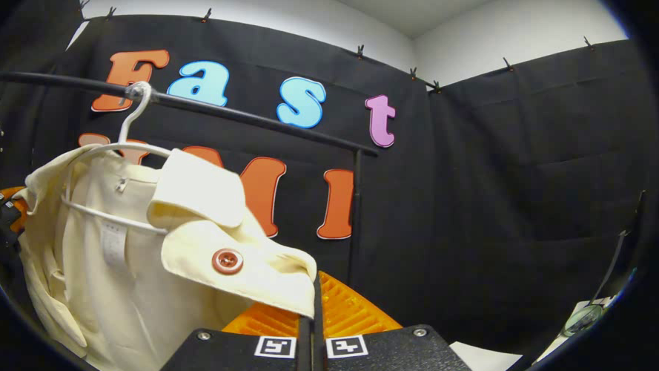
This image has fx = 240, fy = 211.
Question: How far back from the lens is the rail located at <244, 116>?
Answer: 33.4 cm

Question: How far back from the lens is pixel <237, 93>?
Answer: 80.8 cm

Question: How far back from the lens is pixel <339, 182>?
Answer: 101.2 cm

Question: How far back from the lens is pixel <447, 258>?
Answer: 113.9 cm

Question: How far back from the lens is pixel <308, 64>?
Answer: 96.1 cm

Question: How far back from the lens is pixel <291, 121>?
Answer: 90.8 cm

